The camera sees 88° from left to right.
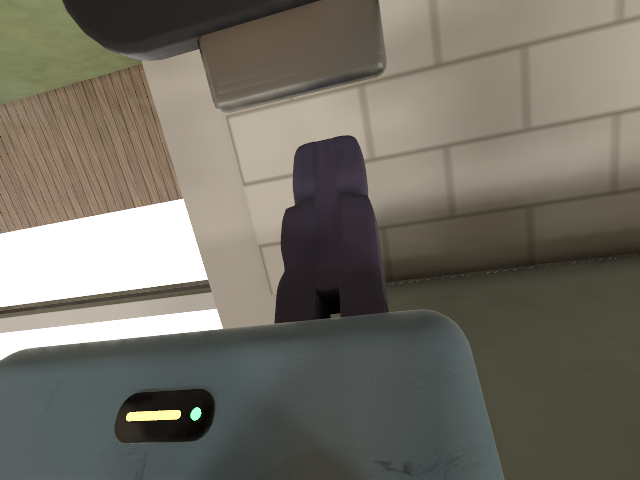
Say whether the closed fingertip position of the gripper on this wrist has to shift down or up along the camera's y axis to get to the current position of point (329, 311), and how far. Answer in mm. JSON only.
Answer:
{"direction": "down", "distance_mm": 48}

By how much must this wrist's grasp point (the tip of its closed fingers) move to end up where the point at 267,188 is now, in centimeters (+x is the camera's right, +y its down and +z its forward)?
(-6.3, -3.0, 26.2)

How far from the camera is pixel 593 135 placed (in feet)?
1.029

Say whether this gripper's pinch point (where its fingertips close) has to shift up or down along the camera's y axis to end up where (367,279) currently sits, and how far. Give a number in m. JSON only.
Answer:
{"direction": "down", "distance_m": 0.038}

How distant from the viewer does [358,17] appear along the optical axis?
82 millimetres

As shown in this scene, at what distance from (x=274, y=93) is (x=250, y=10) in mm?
20

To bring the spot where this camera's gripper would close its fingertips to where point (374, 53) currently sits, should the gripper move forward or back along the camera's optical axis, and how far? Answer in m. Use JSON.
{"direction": "back", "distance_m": 0.031}

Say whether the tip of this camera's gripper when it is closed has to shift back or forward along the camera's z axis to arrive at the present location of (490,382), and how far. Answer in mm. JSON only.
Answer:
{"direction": "forward", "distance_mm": 93}

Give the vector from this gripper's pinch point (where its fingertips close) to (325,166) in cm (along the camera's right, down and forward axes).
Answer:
(-0.1, 0.6, -1.4)

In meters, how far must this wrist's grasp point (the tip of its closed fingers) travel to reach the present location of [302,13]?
0.043

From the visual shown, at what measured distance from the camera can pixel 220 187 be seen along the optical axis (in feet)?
1.274

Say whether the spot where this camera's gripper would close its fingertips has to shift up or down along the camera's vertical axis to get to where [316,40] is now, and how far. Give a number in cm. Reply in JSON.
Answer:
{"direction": "up", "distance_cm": 2.3}

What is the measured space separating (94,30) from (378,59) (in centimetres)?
7.8

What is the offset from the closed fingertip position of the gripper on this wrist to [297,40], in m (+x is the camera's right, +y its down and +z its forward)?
(-0.008, -0.023, -0.030)

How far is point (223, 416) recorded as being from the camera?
5.5 cm

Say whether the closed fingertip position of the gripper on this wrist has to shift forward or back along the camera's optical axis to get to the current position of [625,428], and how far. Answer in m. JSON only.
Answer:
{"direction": "forward", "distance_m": 0.048}

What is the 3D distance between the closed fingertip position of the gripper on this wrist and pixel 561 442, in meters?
0.181

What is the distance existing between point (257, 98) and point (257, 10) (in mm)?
21

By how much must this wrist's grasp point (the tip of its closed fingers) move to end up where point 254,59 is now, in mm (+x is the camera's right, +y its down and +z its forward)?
(-20, -20, -27)

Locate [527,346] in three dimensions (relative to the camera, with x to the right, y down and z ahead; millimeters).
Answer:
(147, 76, 234)
